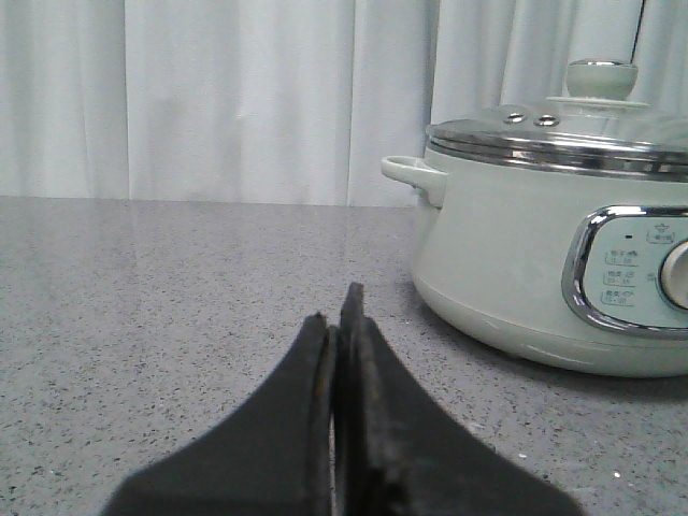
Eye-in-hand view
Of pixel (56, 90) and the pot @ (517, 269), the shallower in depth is the pot @ (517, 269).
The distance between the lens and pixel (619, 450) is 27 centimetres.
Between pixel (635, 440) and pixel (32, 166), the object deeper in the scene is pixel (32, 166).
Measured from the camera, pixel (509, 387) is 32 centimetres away.
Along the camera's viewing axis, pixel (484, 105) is 77 centimetres out.
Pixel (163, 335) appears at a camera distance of 37 centimetres.
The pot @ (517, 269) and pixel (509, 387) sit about 7 centimetres from each other.
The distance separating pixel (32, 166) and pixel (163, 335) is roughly 52 centimetres.
